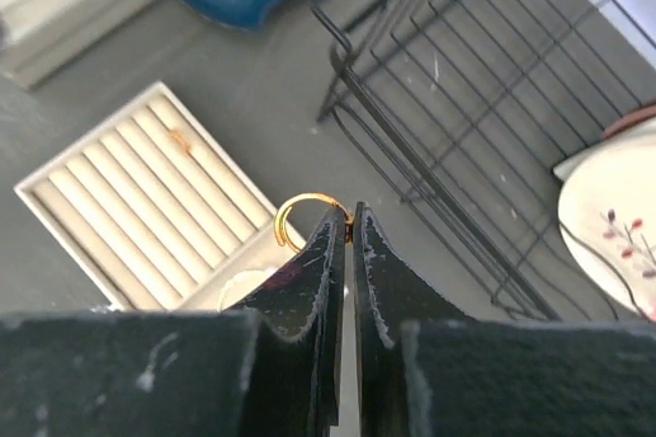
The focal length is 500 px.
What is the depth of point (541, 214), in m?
0.47
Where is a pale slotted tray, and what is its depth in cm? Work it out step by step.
Position in the image: (159, 216)
Endpoints: (90, 276), (228, 157)
Size in the image = √((228 − 90)² + (276 − 157)²) = 182 px
Physical size ≈ 13.3 cm
Distance from the camera = focal length × physical size / size in the image = 500 × 13.3 / 182 = 36.5 cm
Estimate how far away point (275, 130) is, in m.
0.44
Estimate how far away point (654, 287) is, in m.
0.45
